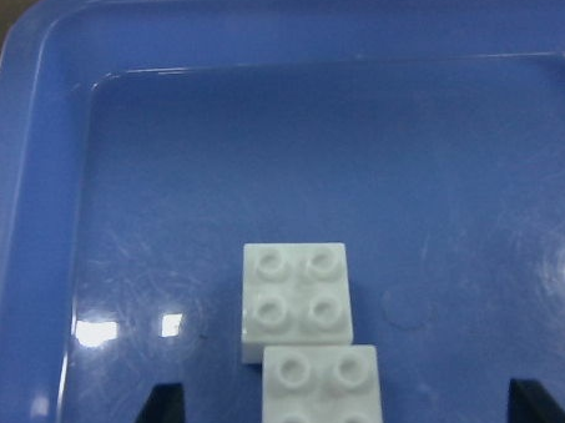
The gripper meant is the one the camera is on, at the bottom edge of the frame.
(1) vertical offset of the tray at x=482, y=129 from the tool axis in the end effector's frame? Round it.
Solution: 0.08 meters up
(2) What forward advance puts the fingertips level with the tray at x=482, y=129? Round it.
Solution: 0.09 meters
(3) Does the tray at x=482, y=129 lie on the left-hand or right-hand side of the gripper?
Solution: right
